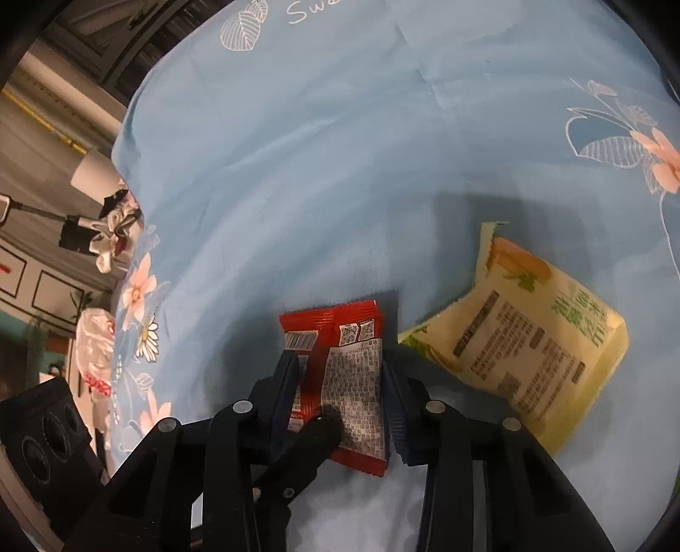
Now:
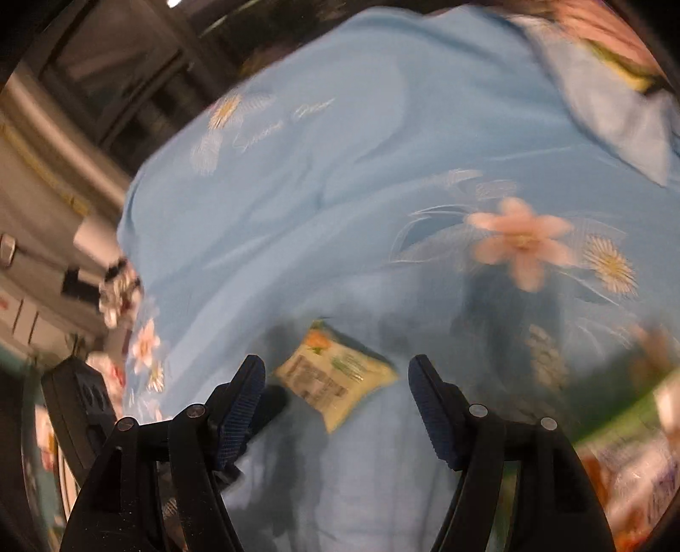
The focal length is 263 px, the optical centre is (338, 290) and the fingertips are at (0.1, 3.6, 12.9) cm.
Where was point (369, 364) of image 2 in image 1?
[607, 309]
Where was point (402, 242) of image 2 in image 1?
[570, 138]
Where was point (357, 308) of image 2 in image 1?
[549, 212]
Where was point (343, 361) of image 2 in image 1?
[575, 304]
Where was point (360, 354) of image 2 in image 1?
[593, 294]
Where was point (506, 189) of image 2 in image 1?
[648, 120]
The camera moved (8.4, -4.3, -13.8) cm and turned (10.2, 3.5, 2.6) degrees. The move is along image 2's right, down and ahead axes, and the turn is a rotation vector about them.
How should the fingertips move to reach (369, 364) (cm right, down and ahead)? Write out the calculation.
Match in image 1: (607, 309)
Lens distortion: too large to triangulate
Depth ≈ 20.6 cm
Right of the camera ≈ 2.5 cm
Down from the camera ≈ 6.0 cm
From the fingertips = (right, down, depth) − fingertips = (2.5, 6.0, 20.6) − (0.1, 3.6, 12.9) = (2.4, 2.4, 7.7) cm
Between the fingers? no
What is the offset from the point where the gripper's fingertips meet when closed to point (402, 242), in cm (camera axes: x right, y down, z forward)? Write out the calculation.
Match in image 1: (570, 138)
Lens distortion: too large to triangulate
Depth ≈ 26.4 cm
Right of the camera ≈ 6.6 cm
Down from the camera ≈ -5.0 cm
From the fingertips = (right, down, depth) − fingertips = (6.6, -5.0, 26.4) − (0.1, 3.6, 12.9) = (6.5, -8.6, 13.5) cm
Between the fingers? no
